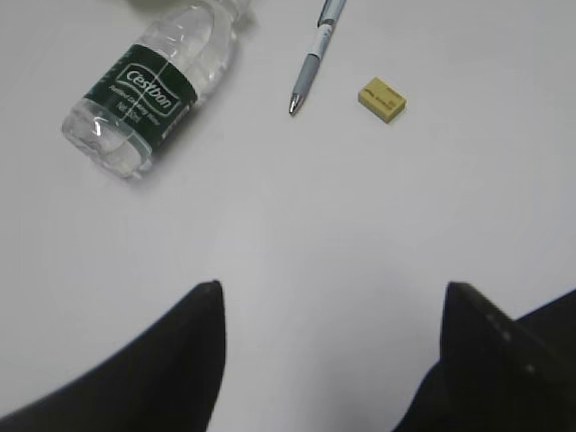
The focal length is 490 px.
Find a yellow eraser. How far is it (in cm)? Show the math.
Pixel: (379, 98)
Edges: (365, 87), (398, 113)
Span in the image = sqrt((398 - 365)^2 + (113 - 87)^2) = 42 px
Actual span: about 3.3 cm
Distance from the camera = focal length * actual span / span in the image = 490 * 3.3 / 42 = 38.5 cm
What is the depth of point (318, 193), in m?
0.359
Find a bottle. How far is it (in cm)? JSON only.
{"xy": [165, 75], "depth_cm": 34.3}
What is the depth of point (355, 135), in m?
0.377
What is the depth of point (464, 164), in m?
0.364
